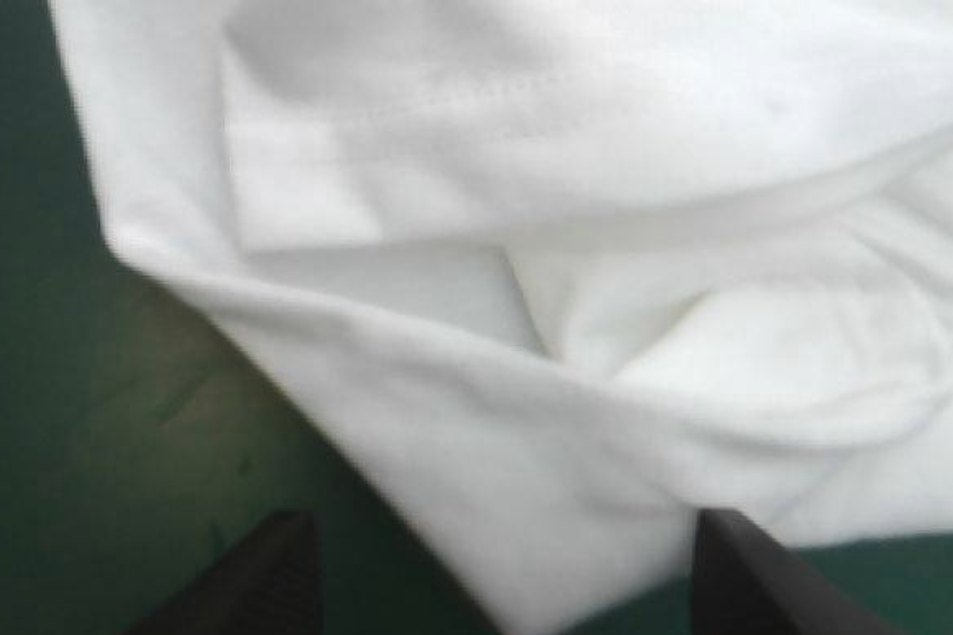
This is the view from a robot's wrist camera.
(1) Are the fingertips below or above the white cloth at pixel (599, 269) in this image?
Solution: The fingertips appear below the white cloth at pixel (599, 269) in the image.
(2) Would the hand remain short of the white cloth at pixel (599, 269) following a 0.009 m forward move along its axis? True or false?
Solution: True
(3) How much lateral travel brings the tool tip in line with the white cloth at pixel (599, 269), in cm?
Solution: The left/right gap between the gripper fingers and the white cloth at pixel (599, 269) measures 1.4 cm right.
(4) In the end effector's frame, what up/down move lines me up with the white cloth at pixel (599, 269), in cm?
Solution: The up/down move of the end effector in its own frame that lines it up with the white cloth at pixel (599, 269) is 3.9 cm up.
